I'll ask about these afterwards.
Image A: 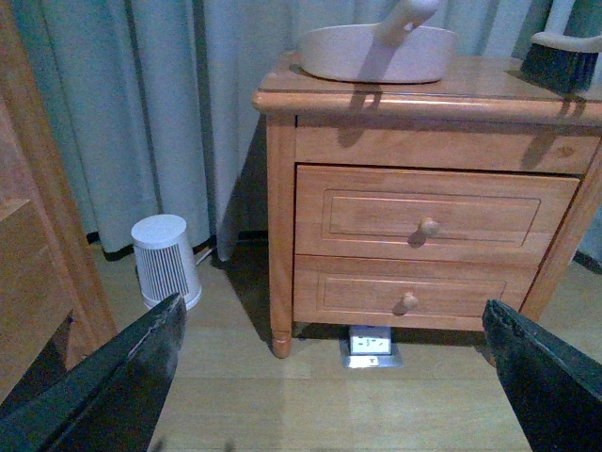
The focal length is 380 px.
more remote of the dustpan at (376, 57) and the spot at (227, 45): spot at (227, 45)
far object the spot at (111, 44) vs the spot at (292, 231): spot at (111, 44)
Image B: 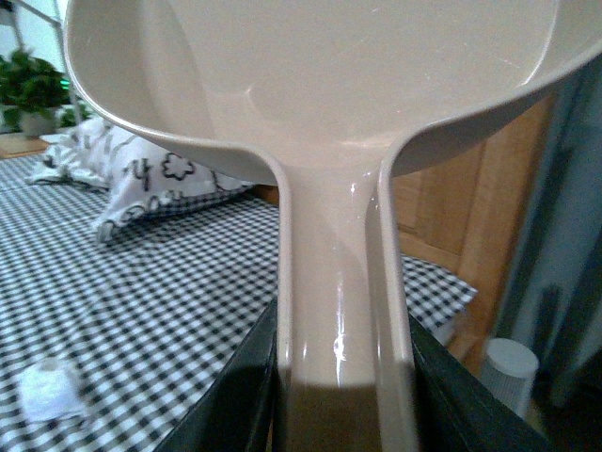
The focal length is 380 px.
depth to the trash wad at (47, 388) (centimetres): 38.6
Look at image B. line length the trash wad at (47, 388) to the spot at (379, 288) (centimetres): 43.8
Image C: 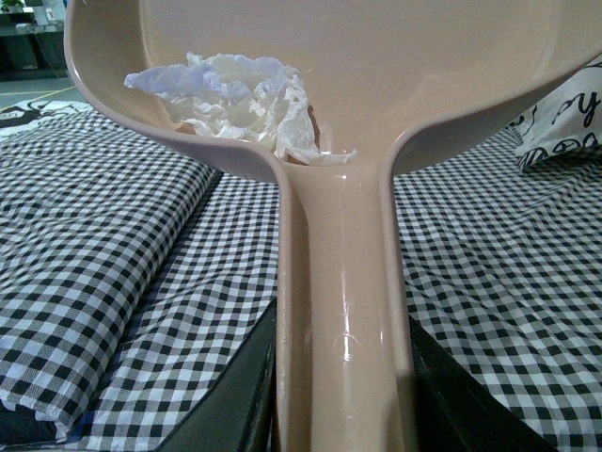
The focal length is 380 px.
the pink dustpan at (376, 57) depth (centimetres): 17.1
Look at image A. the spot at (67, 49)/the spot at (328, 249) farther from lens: spot at (67, 49)
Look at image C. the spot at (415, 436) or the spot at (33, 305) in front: spot at (415, 436)
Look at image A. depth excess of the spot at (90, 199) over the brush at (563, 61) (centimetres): 35.3
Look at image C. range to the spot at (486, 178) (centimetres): 76.7
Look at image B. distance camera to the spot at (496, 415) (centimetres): 6.5
